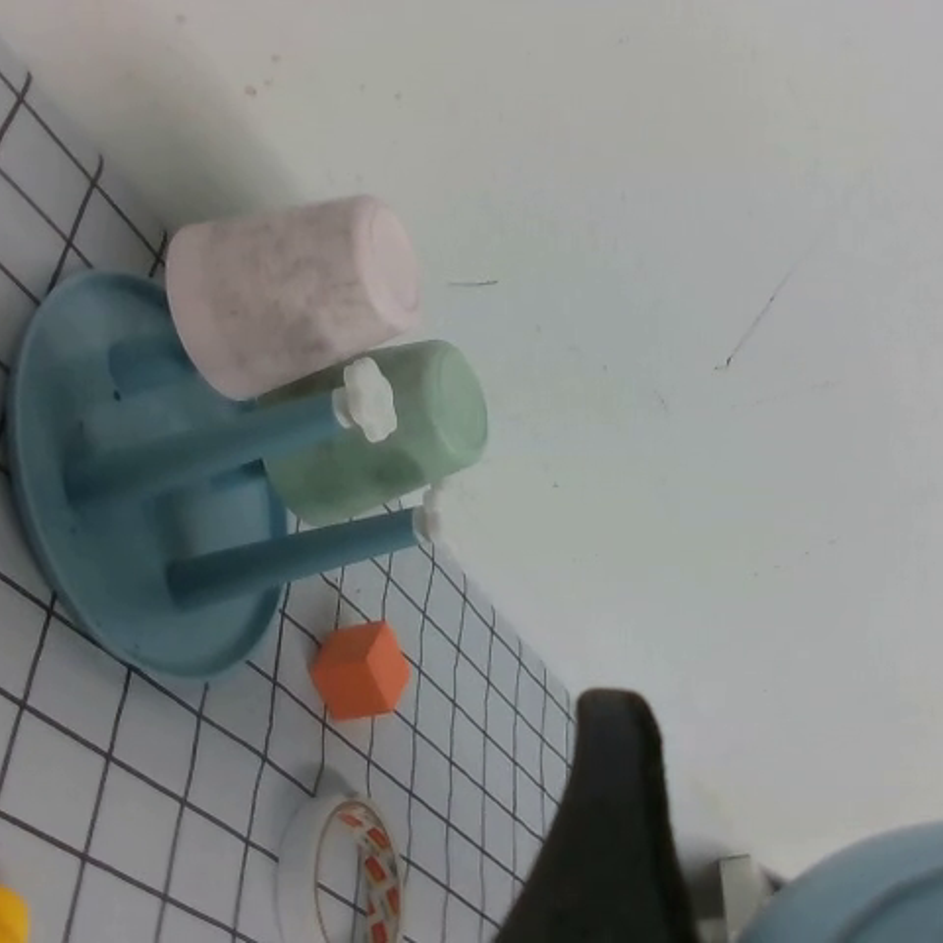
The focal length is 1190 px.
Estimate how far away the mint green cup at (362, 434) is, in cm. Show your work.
Actual span ≈ 10.4 cm
Edge pixels: (267, 475), (479, 385)
Span in the image = √((479 - 267)² + (475 - 385)²) = 230 px
Distance = focal length × actual span / span in the image = 1190 × 10.4 / 230 = 53.8 cm
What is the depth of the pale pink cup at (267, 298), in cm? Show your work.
Actual span ≈ 10.3 cm
Edge pixels: (175, 323), (414, 259)
Span in the image = √((414 - 175)² + (323 - 259)²) = 247 px
Distance = focal length × actual span / span in the image = 1190 × 10.3 / 247 = 49.6 cm
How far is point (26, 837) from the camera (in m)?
0.43
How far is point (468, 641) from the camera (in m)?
0.85
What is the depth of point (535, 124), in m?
0.57
